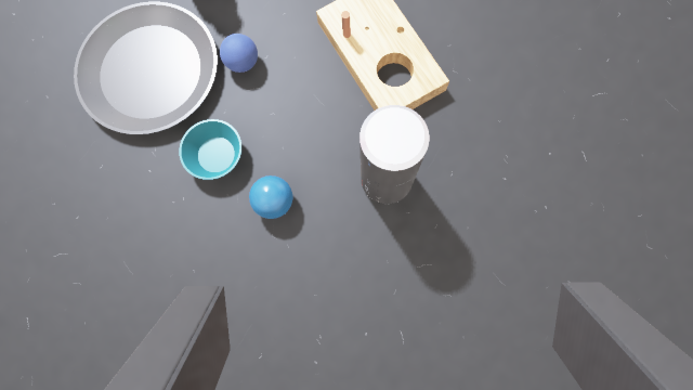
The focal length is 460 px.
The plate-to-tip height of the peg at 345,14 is 3.5 centimeters.
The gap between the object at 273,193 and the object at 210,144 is 2.8 centimeters.
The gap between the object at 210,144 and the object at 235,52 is 5.9 centimeters.
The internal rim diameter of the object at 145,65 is 15.0 centimeters.
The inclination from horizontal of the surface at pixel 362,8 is 0 deg.
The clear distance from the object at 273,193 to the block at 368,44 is 11.9 centimeters.
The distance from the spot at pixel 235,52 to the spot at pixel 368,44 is 13.9 centimeters.
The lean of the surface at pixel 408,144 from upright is 90 deg.
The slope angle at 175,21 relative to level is 30 deg.
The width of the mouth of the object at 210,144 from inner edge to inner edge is 6.0 centimeters.
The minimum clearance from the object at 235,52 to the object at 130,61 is 0.6 centimeters.
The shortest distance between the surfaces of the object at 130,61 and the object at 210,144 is 1.7 centimeters.
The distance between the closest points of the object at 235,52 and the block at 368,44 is 7.6 centimeters.
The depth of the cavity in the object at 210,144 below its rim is 1.9 centimeters.
